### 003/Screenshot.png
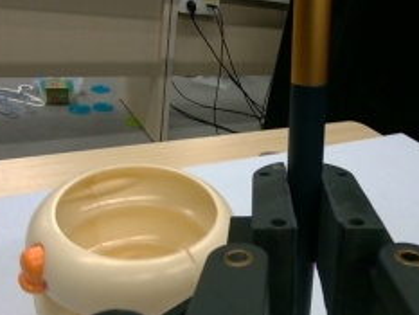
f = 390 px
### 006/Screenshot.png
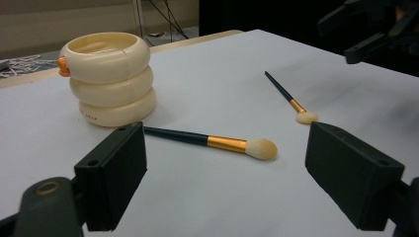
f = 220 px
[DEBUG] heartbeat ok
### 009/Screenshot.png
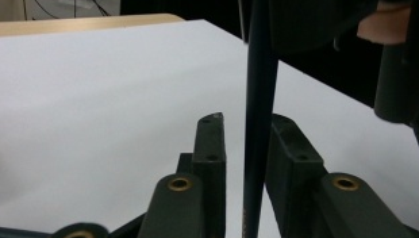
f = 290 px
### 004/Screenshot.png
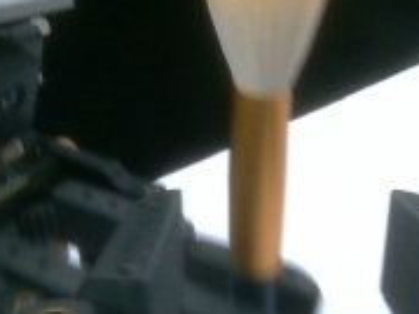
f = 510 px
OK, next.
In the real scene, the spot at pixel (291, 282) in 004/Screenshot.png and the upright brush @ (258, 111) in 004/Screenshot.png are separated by 5.1 cm, point to point.
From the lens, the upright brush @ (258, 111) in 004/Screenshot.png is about 10.6 cm away.
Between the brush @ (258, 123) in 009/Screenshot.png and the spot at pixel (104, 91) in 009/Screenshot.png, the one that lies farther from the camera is the spot at pixel (104, 91) in 009/Screenshot.png.
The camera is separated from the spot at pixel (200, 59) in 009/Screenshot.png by 46.1 cm.
